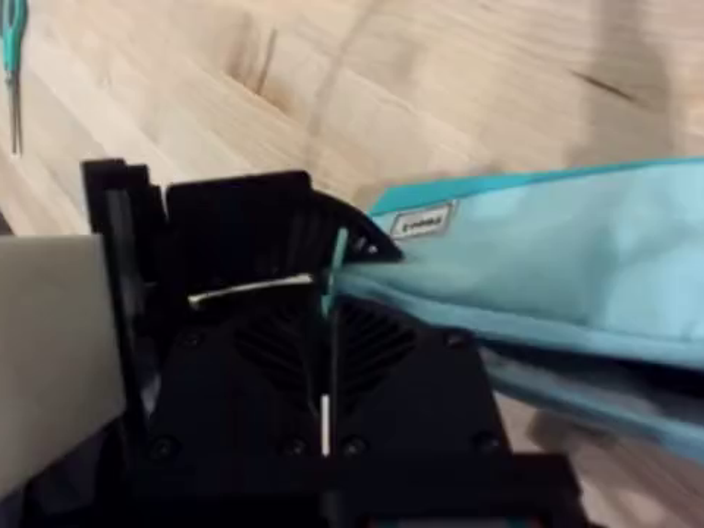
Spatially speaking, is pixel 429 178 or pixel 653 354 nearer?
pixel 653 354

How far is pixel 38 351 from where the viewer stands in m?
0.127

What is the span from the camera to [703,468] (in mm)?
224

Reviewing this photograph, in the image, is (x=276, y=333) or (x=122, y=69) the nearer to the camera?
(x=276, y=333)

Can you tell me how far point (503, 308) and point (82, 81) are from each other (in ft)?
1.734

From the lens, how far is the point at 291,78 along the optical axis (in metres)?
0.352

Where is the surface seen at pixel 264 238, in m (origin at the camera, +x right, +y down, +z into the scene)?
(-0.033, -0.010, 0.198)

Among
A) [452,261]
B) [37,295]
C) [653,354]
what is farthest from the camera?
[452,261]

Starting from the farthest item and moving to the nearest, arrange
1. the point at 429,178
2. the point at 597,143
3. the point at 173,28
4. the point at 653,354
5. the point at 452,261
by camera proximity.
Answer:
the point at 173,28 → the point at 429,178 → the point at 597,143 → the point at 452,261 → the point at 653,354

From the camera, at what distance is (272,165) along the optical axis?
14.61 inches

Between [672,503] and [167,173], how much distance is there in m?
0.409

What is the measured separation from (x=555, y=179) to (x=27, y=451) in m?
0.206

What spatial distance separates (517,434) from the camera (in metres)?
0.274

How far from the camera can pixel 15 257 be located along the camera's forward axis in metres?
0.123

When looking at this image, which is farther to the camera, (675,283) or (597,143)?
(597,143)

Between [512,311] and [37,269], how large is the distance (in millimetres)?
152

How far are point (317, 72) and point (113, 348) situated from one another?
0.772ft

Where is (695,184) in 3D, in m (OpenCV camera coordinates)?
(0.110, -0.026, 0.179)

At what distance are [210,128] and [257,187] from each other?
0.796ft

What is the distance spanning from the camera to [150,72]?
0.462 metres

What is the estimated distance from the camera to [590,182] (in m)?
0.214

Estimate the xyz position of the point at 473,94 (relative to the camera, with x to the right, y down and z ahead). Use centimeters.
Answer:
(6.0, -8.5, 27.2)

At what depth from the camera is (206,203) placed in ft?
0.617
